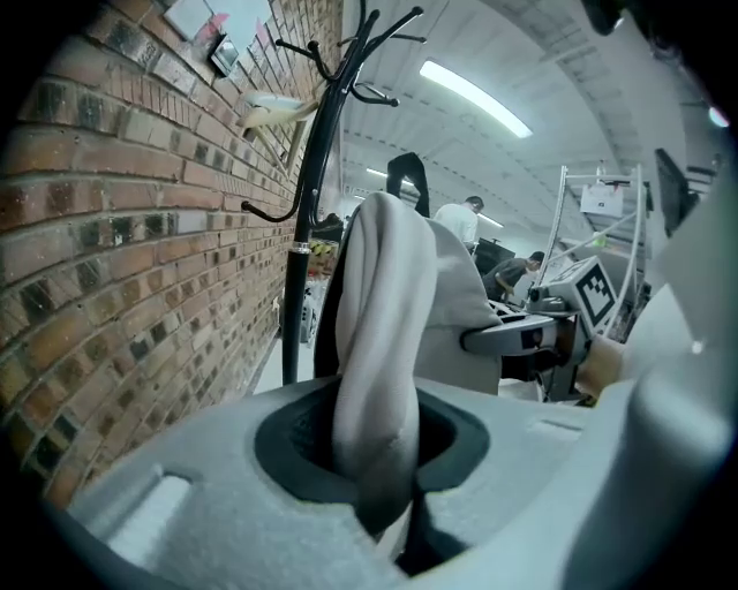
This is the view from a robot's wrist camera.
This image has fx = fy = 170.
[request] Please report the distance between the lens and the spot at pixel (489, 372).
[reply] 17.0 cm.
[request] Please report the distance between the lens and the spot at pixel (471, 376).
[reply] 17.1 cm.
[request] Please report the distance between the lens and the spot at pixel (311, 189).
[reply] 31.6 cm.
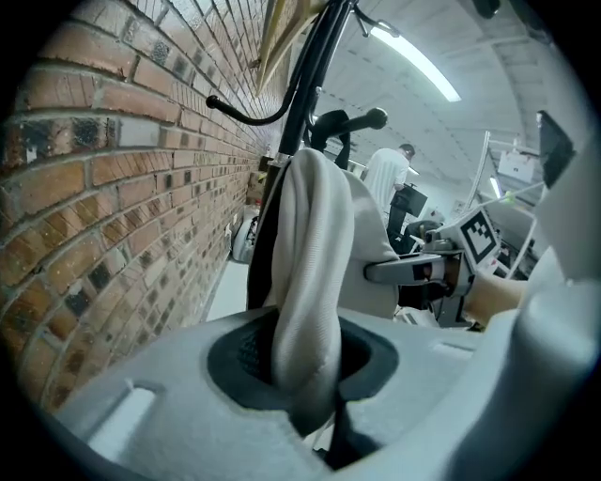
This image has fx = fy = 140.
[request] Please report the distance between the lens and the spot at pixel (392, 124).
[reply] 252.3 cm.
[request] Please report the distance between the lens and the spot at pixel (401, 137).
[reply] 291.0 cm.
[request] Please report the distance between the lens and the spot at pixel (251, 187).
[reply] 156.7 cm.
